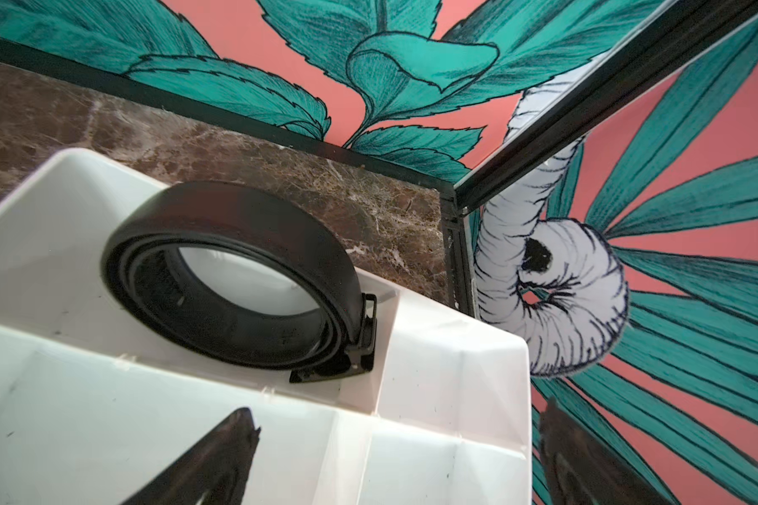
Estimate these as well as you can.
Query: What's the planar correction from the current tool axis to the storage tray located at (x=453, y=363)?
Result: You'd move 53 millimetres right and 113 millimetres down.
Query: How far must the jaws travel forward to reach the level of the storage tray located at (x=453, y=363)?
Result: That'd be 134 millimetres.
